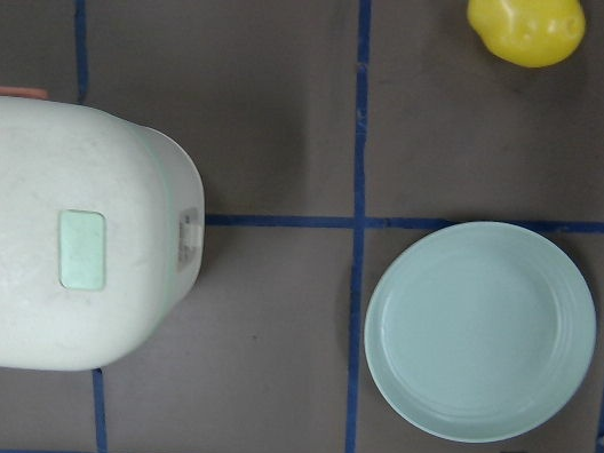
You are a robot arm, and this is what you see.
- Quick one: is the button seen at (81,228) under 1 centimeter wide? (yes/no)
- No
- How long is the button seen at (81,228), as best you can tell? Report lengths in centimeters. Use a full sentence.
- The actual length of the button seen at (81,228) is close to 4.4 centimeters.
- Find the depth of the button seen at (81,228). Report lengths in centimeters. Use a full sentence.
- The button seen at (81,228) sits 28.7 centimeters from the camera.
